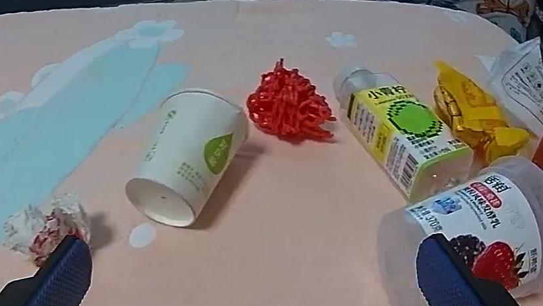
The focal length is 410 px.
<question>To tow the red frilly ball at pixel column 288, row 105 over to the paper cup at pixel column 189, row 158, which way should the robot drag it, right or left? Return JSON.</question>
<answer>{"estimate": "left"}</answer>
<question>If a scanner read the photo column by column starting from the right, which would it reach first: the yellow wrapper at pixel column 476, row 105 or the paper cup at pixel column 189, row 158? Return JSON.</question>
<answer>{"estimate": "the yellow wrapper"}</answer>
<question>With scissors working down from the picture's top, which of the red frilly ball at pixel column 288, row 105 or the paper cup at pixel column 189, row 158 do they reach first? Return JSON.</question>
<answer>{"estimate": "the red frilly ball"}</answer>
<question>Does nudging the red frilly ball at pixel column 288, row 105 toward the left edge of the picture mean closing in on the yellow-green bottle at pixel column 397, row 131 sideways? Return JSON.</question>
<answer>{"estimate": "no"}</answer>
